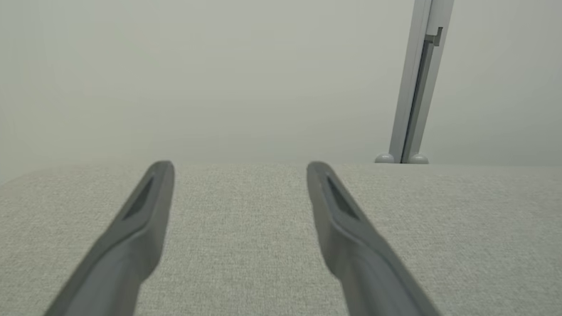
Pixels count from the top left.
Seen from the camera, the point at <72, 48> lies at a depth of 0.67m.
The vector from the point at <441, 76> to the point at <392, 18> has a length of 0.16m.
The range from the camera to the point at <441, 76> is 0.71m.
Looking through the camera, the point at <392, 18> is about 0.66m away.
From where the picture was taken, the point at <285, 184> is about 0.41m away.
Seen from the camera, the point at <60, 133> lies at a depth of 0.76m.
